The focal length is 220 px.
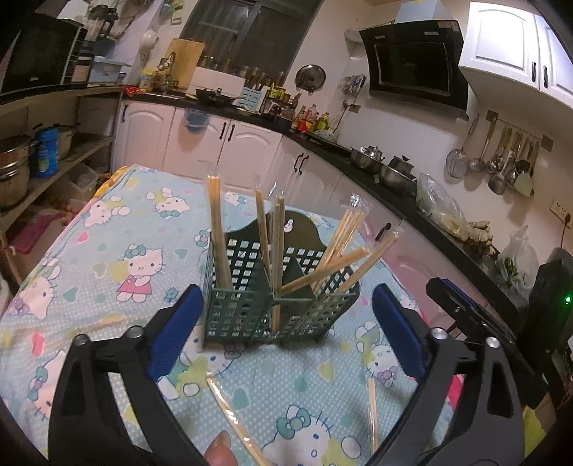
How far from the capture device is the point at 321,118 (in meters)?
1.867

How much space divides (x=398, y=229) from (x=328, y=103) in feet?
6.149

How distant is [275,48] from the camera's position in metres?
1.640

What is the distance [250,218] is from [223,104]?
49.29 inches

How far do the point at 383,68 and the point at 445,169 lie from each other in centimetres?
88.7

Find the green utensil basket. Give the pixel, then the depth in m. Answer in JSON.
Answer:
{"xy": [251, 305], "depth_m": 0.212}

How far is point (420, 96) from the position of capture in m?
1.013

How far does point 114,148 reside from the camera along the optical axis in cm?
114.3

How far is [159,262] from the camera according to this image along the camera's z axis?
0.306 metres

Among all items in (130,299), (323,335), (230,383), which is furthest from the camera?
(323,335)

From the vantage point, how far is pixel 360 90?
1643 mm

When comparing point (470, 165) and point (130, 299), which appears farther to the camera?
point (470, 165)

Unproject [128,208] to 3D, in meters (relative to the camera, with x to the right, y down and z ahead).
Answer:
(-0.329, -0.042, 0.376)

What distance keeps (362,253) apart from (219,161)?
1.541 m

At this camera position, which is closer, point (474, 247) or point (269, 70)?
point (474, 247)

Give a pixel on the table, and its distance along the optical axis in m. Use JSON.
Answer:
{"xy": [107, 251], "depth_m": 0.270}

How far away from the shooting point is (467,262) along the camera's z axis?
1.349 ft

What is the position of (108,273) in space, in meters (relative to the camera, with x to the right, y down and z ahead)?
(-0.259, 0.065, 0.241)

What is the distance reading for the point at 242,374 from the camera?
21.5 cm
